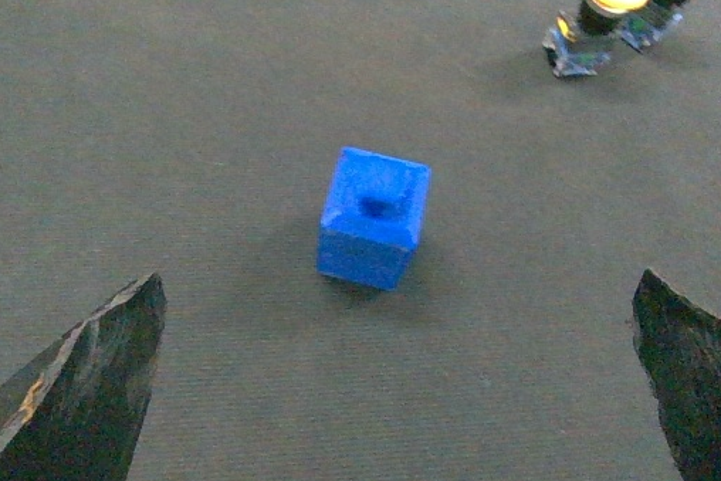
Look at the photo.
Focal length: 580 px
true width of the blue bin ... 4.6 cm
distance camera to the blue bin ... 27.2 cm
